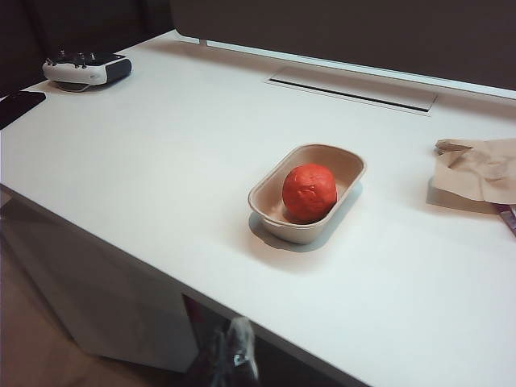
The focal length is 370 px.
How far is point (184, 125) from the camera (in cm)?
72.9
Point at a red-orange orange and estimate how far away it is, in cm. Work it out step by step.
Location: (308, 193)
Edges: (282, 198), (336, 188)
Apparent span = sqrt((336 - 282)^2 + (198 - 188)^2) = 55 px
True span ≈ 7.0 cm
Depth = focal length * true span / apparent span = 370 * 7.0 / 55 = 47.1 cm
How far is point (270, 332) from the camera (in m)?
0.381
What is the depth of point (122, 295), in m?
0.835
